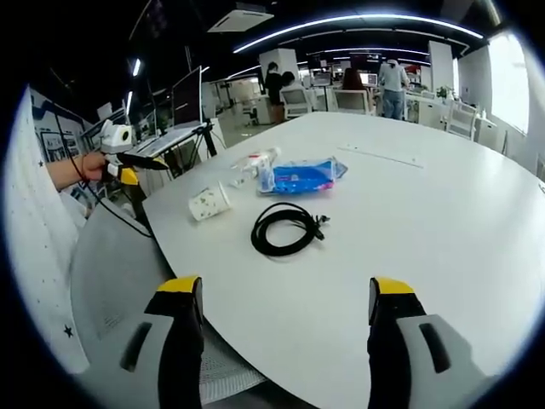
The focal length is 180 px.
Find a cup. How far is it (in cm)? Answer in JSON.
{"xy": [209, 204], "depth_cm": 34.3}
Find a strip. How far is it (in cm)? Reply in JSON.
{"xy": [382, 157], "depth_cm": 47.0}
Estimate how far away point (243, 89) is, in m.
4.637
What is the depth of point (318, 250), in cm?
26.3
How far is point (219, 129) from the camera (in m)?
2.037
